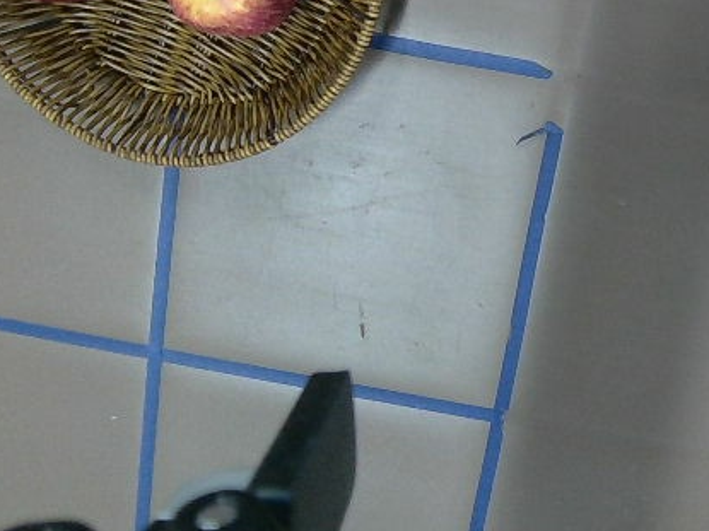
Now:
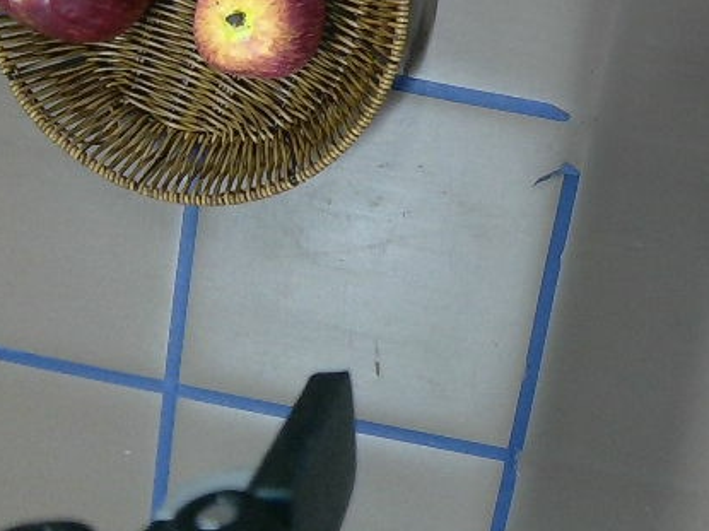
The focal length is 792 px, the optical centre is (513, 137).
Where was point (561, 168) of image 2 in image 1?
[544, 126]
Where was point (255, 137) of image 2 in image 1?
[234, 98]
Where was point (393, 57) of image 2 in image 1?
[371, 13]
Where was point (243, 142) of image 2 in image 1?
[222, 103]
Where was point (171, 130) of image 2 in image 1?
[149, 92]
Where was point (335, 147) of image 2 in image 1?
[314, 106]
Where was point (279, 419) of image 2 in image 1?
[265, 382]
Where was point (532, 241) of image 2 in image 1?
[515, 201]
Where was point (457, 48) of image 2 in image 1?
[436, 5]
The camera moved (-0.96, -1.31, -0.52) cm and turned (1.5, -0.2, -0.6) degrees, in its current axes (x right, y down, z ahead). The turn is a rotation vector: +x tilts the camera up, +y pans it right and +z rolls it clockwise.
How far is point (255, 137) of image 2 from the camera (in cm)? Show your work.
Same point in image 1: (234, 98)
Lens distortion: small
With the camera's turn undone = (234, 98) rotated by (-1.5, 0.2, 0.6) degrees = (238, 116)
Shift in y = 116 - 137 = -21 px
Pixels from centre = 116 - 137 = -21 px
Depth = (focal length * move down - pixels from centre * move ahead) / shift = (792 * (-1.31) - (-21) * (-0.52)) / (-21) = (-1037.52 - 10.92) / (-21) = -1048.44 / (-21) = 49.9 cm
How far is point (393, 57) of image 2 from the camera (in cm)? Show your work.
Same point in image 1: (371, 13)
Lens distortion: small
With the camera's turn undone = (371, 13) rotated by (-1.5, 0.2, 0.6) degrees = (376, 33)
Shift in y = 33 - 57 = -24 px
Pixels from centre = 33 - 137 = -104 px
Depth = (focal length * move down - pixels from centre * move ahead) / shift = (792 * (-1.31) - (-104) * (-0.52)) / (-24) = (-1037.52 - 54.08) / (-24) = -1091.6 / (-24) = 45.5 cm
